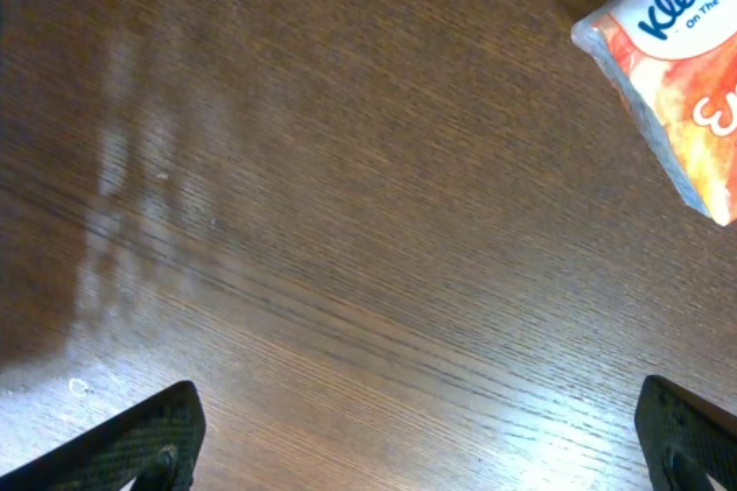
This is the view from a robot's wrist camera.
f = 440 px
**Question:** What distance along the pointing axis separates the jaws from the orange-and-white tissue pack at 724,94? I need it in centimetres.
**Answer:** Looks like 5.3 centimetres.

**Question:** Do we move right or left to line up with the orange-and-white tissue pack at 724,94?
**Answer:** Easy: right.

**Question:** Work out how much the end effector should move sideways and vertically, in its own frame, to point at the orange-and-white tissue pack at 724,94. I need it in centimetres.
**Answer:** It's 8.2 centimetres right and 5.7 centimetres up in the gripper's frame.

